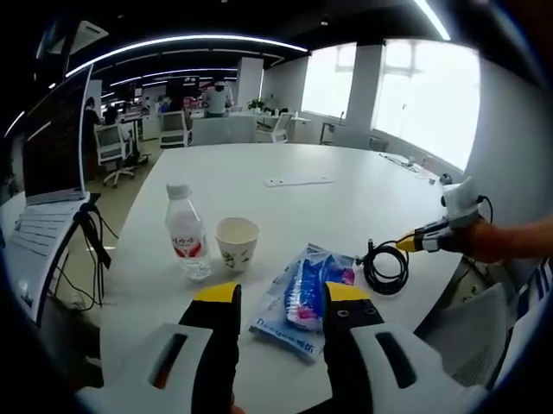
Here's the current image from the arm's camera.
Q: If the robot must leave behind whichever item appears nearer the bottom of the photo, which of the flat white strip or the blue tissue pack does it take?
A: The flat white strip
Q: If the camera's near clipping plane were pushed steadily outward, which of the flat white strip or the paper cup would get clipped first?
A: The paper cup
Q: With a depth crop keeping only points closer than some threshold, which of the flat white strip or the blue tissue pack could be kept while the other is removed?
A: The blue tissue pack
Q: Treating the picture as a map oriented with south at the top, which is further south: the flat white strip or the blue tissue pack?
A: The flat white strip
